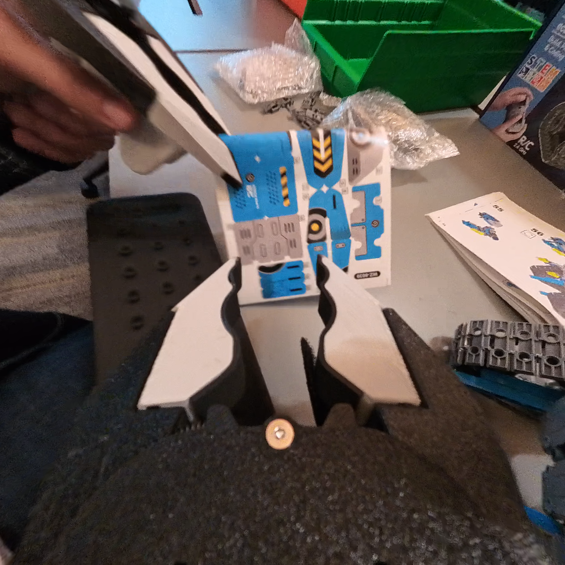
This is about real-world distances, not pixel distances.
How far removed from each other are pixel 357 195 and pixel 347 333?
0.442 feet

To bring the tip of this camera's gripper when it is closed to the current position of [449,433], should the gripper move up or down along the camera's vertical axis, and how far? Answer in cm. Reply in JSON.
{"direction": "down", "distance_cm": 5.0}

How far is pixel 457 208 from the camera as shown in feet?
0.96

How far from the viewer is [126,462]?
0.05 metres

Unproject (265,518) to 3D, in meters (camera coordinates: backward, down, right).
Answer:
(-0.040, 0.040, -0.003)

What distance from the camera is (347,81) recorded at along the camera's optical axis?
33.2cm

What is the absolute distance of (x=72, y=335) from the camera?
287 millimetres

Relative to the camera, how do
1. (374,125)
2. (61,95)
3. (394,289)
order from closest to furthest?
1. (61,95)
2. (394,289)
3. (374,125)

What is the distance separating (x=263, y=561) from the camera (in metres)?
0.04

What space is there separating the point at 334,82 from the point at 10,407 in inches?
21.71

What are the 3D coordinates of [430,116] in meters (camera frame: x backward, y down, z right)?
(-0.395, -0.277, 0.247)

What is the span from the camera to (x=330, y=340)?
0.08 meters

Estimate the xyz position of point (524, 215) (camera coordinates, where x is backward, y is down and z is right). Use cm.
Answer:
(-29.0, -8.2, 29.7)

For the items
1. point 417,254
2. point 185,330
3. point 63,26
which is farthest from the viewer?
point 417,254

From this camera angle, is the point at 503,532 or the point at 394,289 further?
the point at 394,289

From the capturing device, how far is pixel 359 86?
0.32 m

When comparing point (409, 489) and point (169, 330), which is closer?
point (409, 489)

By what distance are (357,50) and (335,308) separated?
1.928 feet

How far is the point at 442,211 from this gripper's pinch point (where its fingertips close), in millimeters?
249

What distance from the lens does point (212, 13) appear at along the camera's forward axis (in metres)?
0.50

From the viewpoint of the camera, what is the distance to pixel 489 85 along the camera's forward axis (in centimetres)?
39.2

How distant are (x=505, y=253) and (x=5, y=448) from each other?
50.3 cm

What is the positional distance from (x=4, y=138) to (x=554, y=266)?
0.47 m

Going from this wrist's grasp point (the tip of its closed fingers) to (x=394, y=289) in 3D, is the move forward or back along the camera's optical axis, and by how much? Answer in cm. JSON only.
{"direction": "forward", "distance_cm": 8.1}

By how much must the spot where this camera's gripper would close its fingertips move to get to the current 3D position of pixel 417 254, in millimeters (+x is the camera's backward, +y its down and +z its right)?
(-104, -15, 147)

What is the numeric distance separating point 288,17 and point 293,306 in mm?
684
